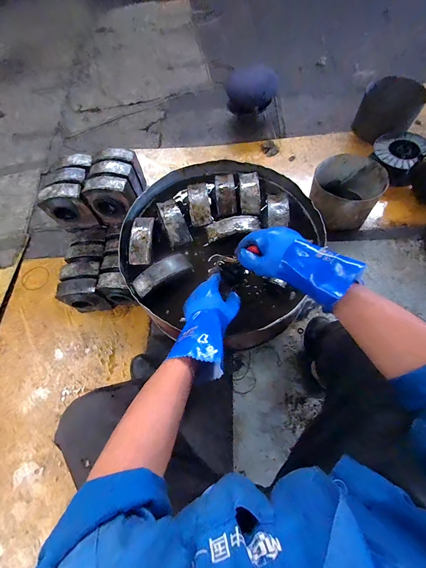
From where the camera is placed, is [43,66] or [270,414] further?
[43,66]

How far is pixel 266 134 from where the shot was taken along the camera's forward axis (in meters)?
1.533

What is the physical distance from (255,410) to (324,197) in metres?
0.906

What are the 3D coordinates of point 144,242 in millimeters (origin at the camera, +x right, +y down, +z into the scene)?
(-192, -116, 716)

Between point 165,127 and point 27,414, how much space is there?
66.57 inches

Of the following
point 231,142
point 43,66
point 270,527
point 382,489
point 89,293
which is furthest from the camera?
point 43,66

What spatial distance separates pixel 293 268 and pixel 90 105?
80.84 inches

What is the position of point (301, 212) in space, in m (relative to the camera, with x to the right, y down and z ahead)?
(0.279, -0.226, 0.804)

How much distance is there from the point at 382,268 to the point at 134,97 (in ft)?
6.088

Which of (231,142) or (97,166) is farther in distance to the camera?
(231,142)

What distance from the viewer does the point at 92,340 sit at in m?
1.057

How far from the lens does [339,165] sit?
46.93 inches

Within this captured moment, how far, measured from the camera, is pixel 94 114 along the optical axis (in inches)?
67.74

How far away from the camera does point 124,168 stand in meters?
0.925

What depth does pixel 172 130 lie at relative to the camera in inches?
63.89

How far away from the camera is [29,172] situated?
1511mm

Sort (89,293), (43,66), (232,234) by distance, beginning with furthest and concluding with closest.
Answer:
(43,66) > (89,293) > (232,234)

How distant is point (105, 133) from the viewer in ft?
5.306

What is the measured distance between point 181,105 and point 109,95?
52.8cm

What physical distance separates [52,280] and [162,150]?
3.051 ft

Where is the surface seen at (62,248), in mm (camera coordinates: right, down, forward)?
(-765, -180, 1296)

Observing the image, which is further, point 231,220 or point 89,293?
point 89,293

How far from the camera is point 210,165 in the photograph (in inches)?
33.60
